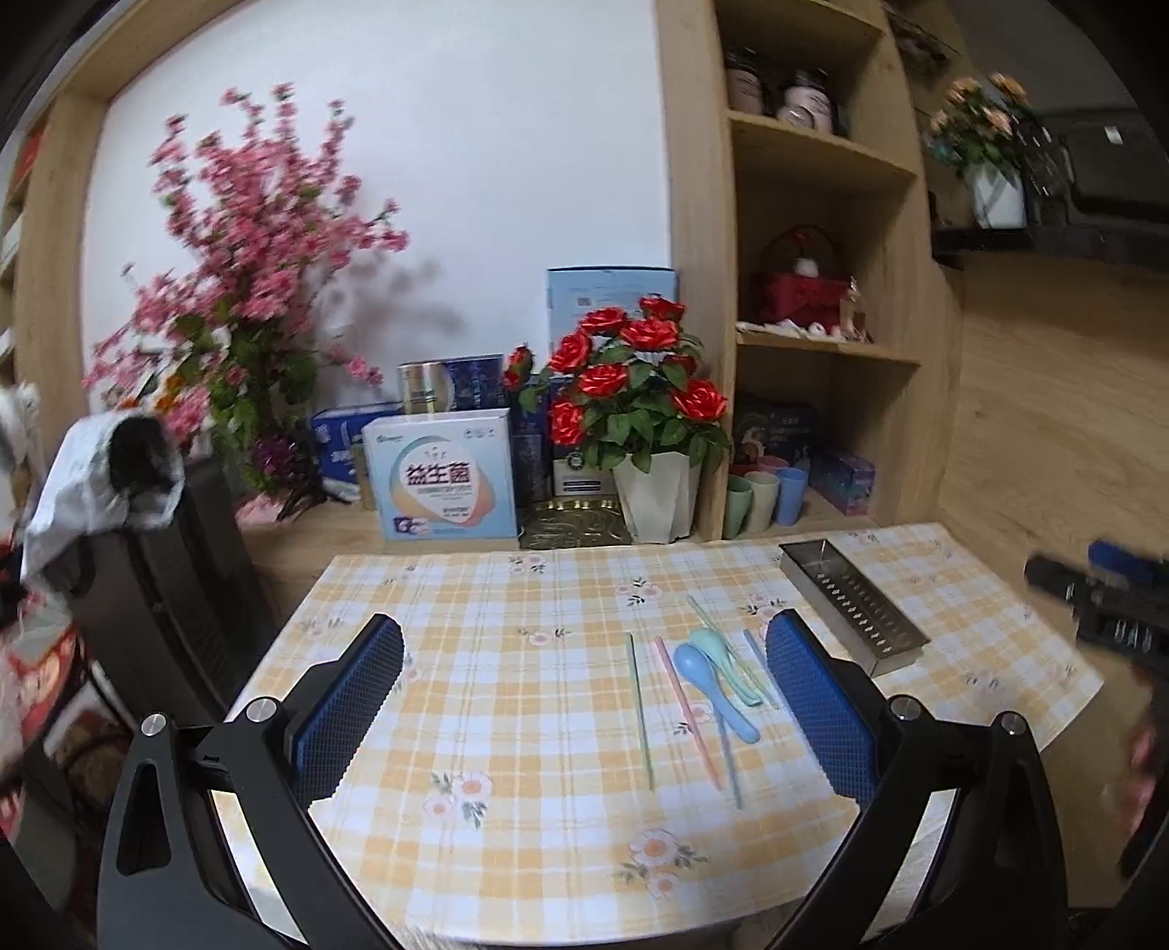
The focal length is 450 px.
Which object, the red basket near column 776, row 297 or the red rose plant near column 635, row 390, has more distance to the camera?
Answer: The red basket.
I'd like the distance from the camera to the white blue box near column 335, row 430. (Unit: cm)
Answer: 94.6 cm.
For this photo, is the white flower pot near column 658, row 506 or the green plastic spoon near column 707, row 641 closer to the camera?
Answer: The green plastic spoon.
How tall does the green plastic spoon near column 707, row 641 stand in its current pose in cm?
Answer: 1.7 cm.
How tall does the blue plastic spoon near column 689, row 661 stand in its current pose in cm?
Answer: 2.4 cm.
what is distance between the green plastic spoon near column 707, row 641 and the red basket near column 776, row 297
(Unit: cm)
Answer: 71.0 cm.
